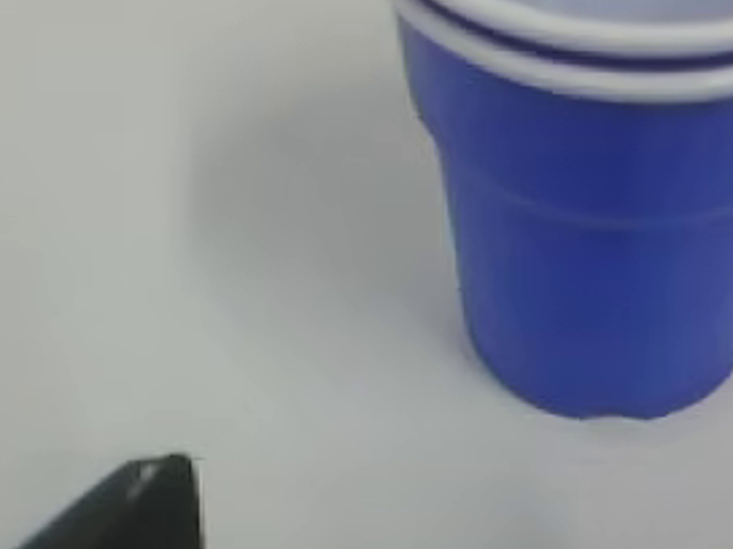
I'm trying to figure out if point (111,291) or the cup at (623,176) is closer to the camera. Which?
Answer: the cup at (623,176)
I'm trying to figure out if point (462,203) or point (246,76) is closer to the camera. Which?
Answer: point (462,203)
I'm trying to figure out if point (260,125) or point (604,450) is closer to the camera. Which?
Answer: point (604,450)
